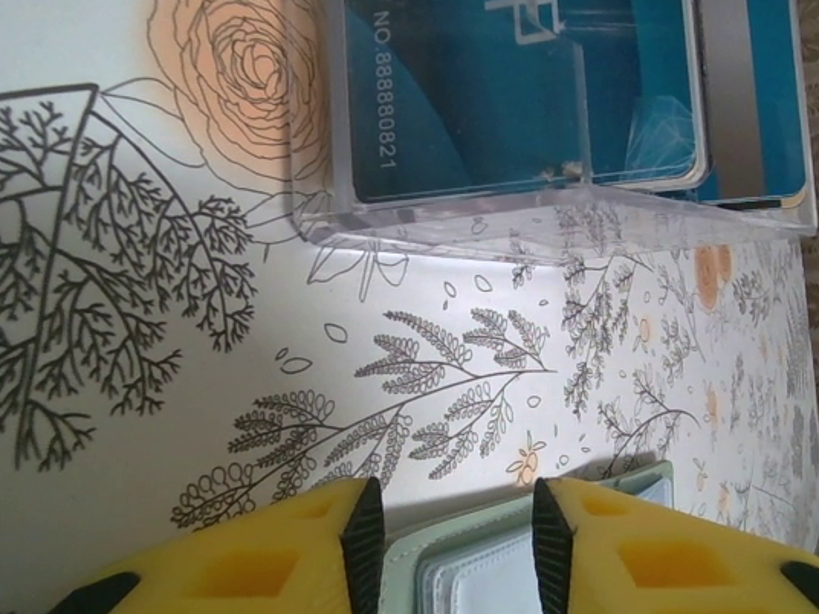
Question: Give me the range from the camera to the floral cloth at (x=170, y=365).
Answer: 8 cm.

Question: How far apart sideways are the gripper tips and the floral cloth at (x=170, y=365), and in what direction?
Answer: Left by 4 cm.

